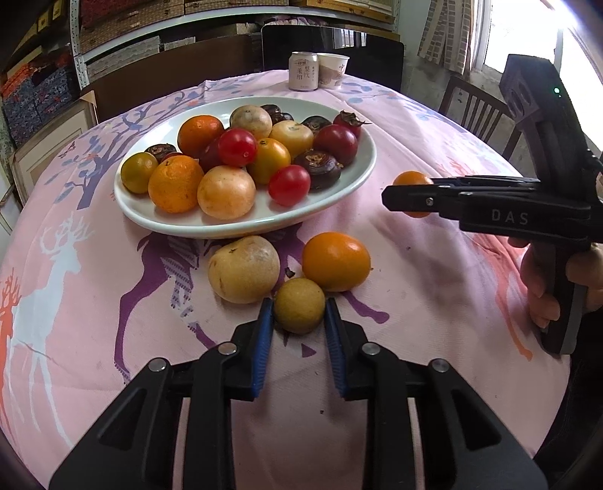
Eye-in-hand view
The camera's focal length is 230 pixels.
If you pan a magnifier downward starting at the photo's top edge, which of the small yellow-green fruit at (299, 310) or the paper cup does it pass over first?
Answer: The paper cup.
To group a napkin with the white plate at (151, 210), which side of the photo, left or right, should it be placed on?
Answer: Left.
